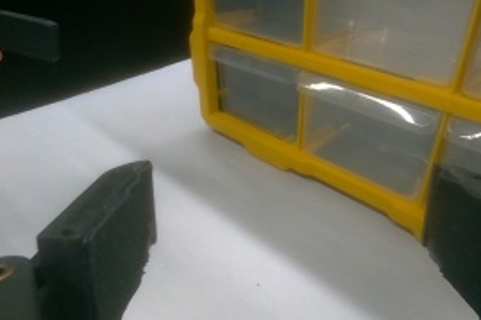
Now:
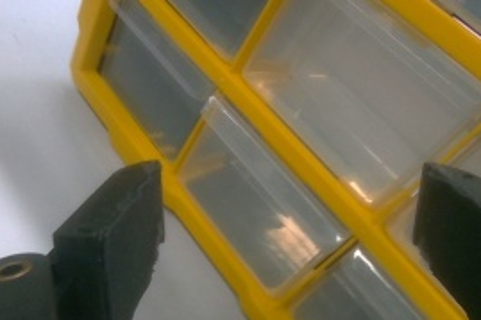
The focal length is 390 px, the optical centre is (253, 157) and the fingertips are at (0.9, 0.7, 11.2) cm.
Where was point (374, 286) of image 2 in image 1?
[478, 140]
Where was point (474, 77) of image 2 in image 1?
out of view
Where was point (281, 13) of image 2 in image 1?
out of view
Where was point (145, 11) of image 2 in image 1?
[234, 48]
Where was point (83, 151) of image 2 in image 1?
[234, 164]
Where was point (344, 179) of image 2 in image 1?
[416, 78]
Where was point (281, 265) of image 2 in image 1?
[410, 171]
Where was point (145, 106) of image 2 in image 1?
[261, 115]
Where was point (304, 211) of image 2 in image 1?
[404, 116]
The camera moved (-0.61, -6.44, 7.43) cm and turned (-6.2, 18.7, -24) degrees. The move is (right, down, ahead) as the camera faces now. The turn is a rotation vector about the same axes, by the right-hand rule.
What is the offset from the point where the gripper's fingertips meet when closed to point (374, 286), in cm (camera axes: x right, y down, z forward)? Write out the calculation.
Match in image 1: (478, 140)
Lens distortion: small
Without the rotation = (478, 140) rotated by (6.2, -18.7, 24) degrees = (331, 161)
Shift in y = 161 - 286 = -125 px
Pixels from centre = 161 - 157 = 4 px
Depth = (focal length * move down - pixels from centre * move ahead) / shift = (390 * (-6.44) - 4 * 7.43) / (-125) = (-2511.6 - 29.72) / (-125) = -2541.32 / (-125) = 20.3 cm
Right of the camera = (x - centre x) * depth / focal length = (374 - 253) * 20.3 / 390 = 6.3 cm
Down from the camera = (y - centre y) * depth / focal length = (286 - 157) * 20.3 / 390 = 6.7 cm
From the fingertips = (right, down, depth) - fingertips = (6.3, 6.7, 20.3) - (0.9, 0.7, 11.2) = (5.4, 6.0, 9.1) cm
Between the fingers? no
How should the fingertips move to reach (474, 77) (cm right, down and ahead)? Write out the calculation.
Match in image 1: out of view, so can't triangulate
Estimated depth ≈ 16.0 cm
Right of the camera = (x - centre x) * depth / focal length = (474 - 253) * 16.0 / 390 = 9.1 cm
Down from the camera = (y - centre y) * depth / focal length = (77 - 157) * 16.0 / 390 = -3.3 cm
From the fingertips = (right, down, depth) - fingertips = (9.1, -3.3, 16.0) - (0.9, 0.7, 11.2) = (8.2, -4.0, 4.8) cm
Between the fingers? no
